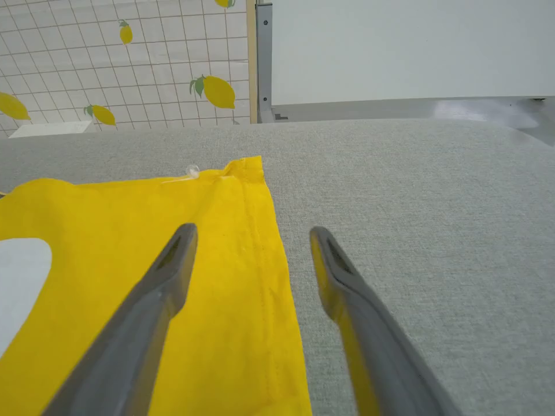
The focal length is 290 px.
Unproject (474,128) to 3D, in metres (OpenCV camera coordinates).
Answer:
(0.208, -0.084, 0.324)

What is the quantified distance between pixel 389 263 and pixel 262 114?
835 millimetres

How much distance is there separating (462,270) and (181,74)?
740mm

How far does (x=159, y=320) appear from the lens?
71 millimetres

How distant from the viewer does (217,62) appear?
699 millimetres

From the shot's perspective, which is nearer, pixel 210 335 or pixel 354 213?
pixel 210 335

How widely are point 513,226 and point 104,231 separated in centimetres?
27.6

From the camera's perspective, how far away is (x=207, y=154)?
0.261 meters

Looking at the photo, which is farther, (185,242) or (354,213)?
(354,213)

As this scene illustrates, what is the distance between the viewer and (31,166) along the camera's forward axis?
23.8 cm

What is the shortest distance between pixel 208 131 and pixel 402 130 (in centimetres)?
20.2

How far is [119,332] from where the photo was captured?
0.204ft

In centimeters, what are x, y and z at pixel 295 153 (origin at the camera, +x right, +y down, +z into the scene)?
(1.7, -5.0, 26.7)

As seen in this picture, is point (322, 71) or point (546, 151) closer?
point (546, 151)

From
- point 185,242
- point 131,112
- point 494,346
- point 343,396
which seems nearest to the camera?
point 185,242

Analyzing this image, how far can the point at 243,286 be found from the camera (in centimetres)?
15.5

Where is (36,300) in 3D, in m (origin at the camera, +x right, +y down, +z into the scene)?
(-0.131, 0.051, 0.140)

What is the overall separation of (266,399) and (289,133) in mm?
242

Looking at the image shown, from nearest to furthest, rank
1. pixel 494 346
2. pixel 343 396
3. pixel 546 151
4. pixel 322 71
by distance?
pixel 343 396
pixel 494 346
pixel 546 151
pixel 322 71

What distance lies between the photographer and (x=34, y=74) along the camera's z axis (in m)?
0.654

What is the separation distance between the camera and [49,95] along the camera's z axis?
0.694 m

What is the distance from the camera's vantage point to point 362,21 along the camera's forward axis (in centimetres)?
82.8

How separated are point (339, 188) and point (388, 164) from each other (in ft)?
0.197
